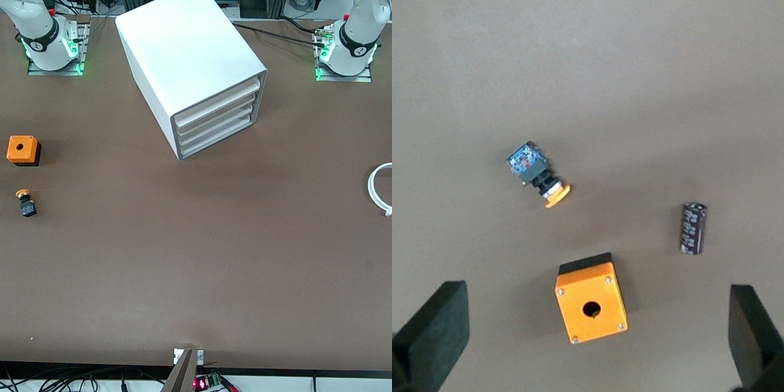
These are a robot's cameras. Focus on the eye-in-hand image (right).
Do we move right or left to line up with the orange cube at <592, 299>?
left

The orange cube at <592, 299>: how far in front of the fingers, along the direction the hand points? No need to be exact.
36 centimeters

